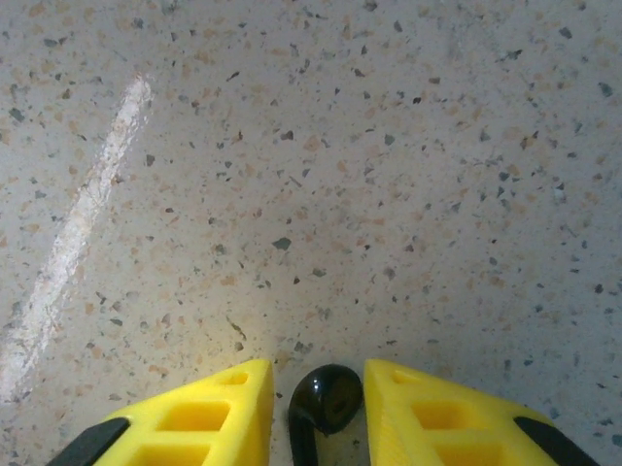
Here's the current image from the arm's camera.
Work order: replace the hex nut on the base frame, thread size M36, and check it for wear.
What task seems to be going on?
A small, shiny black curved object seems to be about to be picked up.
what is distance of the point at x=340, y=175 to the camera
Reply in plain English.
Measured from the camera, the point at x=340, y=175 is 3.9 in away.
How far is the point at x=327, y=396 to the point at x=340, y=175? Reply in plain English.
The estimated distance from the point at x=340, y=175 to the point at x=327, y=396 is 2.1 in.
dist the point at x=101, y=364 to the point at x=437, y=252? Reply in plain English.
The point at x=437, y=252 lies at a distance from the point at x=101, y=364 of about 3.6 in.
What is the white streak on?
The speckled surface
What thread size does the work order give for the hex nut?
M36
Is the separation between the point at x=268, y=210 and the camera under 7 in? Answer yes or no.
yes
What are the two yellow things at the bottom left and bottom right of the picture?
They are the fingers of a gripper.
